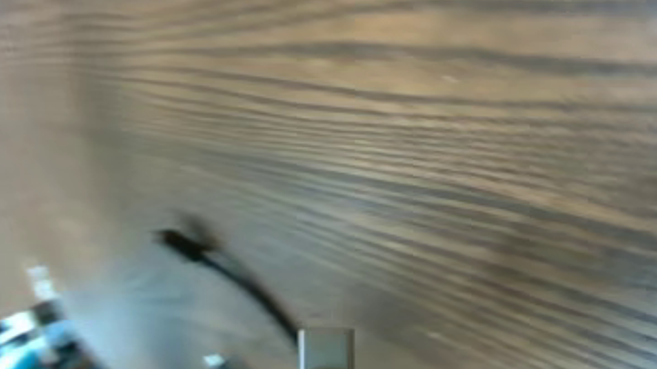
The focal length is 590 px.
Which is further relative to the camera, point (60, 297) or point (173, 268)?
point (60, 297)

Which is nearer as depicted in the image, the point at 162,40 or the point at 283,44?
the point at 283,44

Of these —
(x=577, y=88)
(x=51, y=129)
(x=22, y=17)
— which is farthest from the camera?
(x=51, y=129)

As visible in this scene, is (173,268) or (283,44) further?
(173,268)

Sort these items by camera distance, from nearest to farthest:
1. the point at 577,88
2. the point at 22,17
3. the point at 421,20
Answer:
the point at 577,88
the point at 421,20
the point at 22,17

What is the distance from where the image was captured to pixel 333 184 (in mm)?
164

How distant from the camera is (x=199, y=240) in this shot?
0.890 ft

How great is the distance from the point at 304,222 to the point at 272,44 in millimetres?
56

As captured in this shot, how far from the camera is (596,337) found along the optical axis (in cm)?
11.3

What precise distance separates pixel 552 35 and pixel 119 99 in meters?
0.227

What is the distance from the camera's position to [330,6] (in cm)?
13.6

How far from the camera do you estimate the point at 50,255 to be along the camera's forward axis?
0.718 m

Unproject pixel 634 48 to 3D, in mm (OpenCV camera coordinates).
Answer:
(45, -20, 86)

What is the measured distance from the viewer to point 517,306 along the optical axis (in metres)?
0.126

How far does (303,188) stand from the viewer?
0.586 ft

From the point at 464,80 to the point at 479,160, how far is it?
17 mm

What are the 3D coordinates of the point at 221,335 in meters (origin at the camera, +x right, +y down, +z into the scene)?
(-0.055, 0.079, 0.306)

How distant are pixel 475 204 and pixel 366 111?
1.38 inches

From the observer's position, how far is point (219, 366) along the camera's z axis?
1.072 ft

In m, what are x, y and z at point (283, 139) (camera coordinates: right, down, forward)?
(-0.013, -0.013, 0.176)

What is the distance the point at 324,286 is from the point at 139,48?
120 mm

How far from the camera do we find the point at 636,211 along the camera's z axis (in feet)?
0.315

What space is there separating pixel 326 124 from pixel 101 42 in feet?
0.513
